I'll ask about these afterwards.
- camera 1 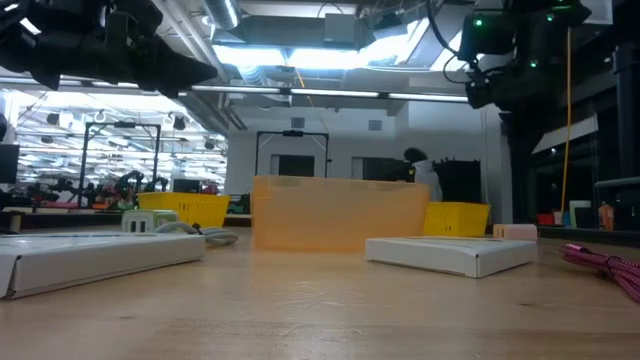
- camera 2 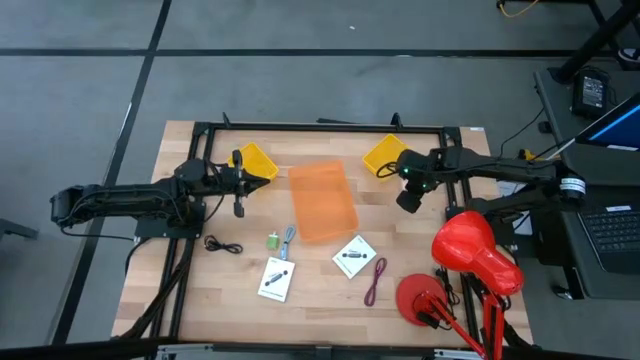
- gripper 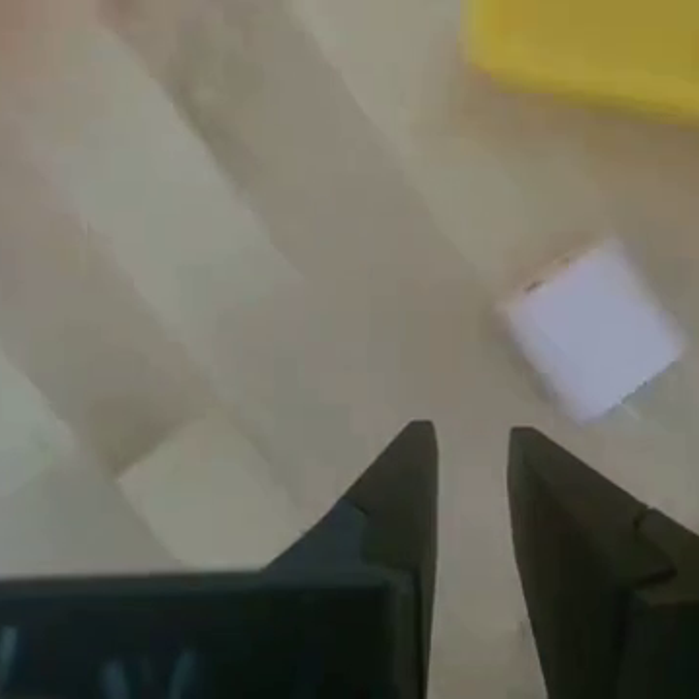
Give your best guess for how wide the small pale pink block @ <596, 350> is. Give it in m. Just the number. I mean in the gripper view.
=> 0.044
